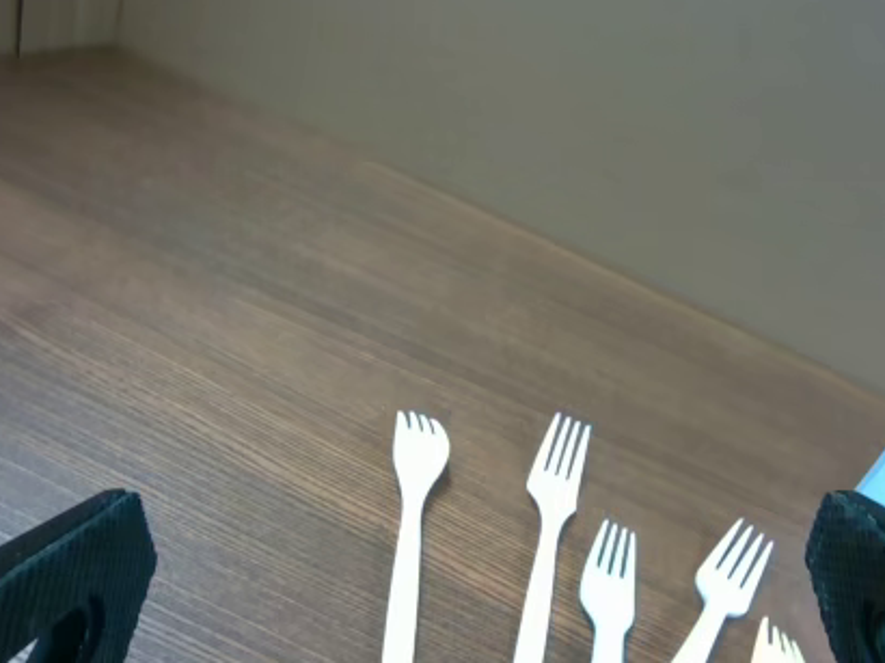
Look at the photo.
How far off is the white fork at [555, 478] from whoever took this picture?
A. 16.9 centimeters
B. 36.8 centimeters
B
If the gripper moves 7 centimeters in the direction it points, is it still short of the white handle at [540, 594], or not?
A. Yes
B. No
A
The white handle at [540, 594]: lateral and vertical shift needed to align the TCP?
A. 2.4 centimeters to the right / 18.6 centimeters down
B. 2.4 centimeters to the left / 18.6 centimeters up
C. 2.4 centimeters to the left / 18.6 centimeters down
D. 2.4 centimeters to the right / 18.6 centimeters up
A
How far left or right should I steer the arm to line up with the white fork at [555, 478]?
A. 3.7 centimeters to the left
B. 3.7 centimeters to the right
B
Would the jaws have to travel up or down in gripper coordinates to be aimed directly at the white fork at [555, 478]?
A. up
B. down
B
